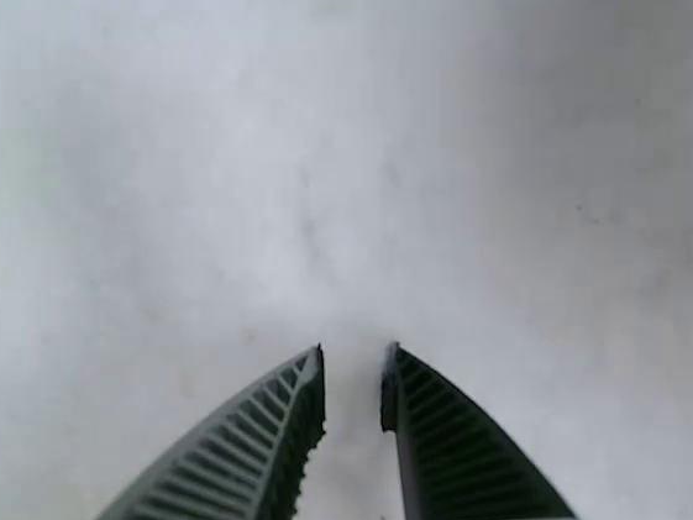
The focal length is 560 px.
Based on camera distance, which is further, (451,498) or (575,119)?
(575,119)

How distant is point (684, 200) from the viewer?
0.382ft

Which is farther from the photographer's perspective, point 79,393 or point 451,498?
point 79,393

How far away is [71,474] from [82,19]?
0.431ft

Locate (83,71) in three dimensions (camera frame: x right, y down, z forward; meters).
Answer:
(-0.077, -0.055, 0.166)

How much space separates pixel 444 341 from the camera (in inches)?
5.12

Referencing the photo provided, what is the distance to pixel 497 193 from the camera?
127mm

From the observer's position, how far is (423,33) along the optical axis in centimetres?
13.2

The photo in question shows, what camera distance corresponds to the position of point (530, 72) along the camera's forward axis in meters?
0.125

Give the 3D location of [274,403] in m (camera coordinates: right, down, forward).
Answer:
(-0.014, 0.029, 0.112)

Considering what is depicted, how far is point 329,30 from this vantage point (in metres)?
0.138

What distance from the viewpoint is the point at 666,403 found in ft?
0.384

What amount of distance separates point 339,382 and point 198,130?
7.6 centimetres

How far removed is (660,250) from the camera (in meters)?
0.118

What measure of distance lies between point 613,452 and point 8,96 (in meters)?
0.192

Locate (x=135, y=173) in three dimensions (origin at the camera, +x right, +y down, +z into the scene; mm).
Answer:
(-58, -24, 156)

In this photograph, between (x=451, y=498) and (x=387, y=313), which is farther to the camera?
(x=387, y=313)

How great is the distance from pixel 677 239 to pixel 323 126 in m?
0.083

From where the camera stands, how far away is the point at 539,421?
0.407ft

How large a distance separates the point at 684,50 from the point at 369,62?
0.223 feet
